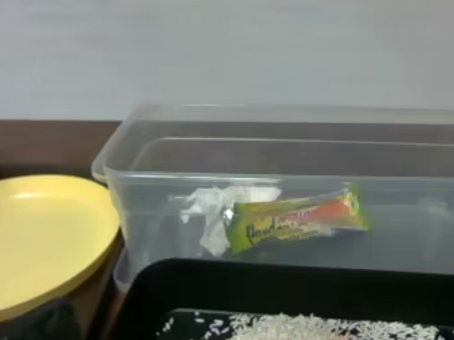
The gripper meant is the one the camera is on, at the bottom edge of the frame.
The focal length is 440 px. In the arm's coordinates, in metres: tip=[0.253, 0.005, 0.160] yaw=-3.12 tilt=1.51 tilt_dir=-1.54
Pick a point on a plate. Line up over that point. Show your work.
Plate: pixel (0, 246)
Where the gripper would land: below the picture
Gap right in the picture ≈ -0.244 m
Gap up in the picture ≈ 0.226 m
Picture right, in the arm's axes = (cos(yaw), sin(yaw)) = (cos(-3.12), sin(-3.12)) = (-1.000, -0.022)
Picture up, in the arm's axes = (-sin(yaw), cos(yaw)) = (0.022, -1.000)
Move = gap right * picture right + gap up * picture up = -0.244 * (-1.000, -0.022) + 0.226 * (0.022, -1.000) = (0.249, -0.221) m
Goal = tip + move = (0.253, 0.005) + (0.249, -0.221) = (0.502, -0.216) m
Length of the move = sqrt(0.249^2 + (-0.221)^2) = 0.333 m
Lined up before moving (within 0.02 m)? 0.333 >= 0.02, so no
